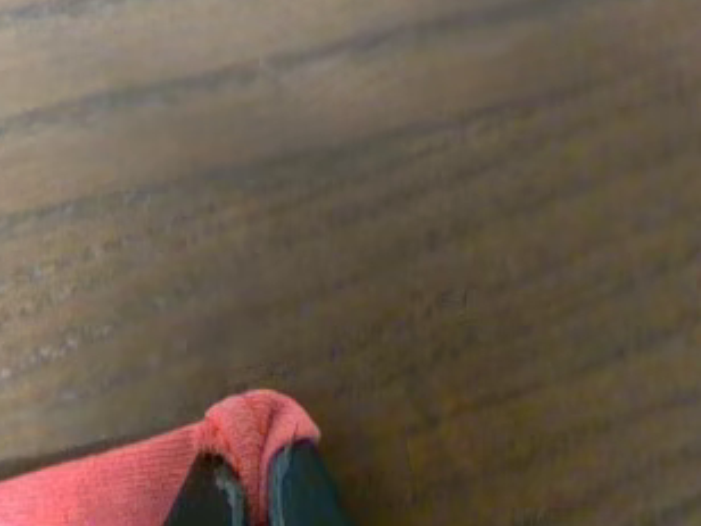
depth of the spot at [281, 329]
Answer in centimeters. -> 10.4 centimeters
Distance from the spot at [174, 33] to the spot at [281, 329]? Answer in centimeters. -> 4.9 centimeters
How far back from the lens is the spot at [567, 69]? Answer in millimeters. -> 106 millimeters
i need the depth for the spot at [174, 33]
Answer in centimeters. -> 11.1 centimeters
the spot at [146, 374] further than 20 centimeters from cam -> no
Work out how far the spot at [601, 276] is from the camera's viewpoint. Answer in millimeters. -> 102 millimeters
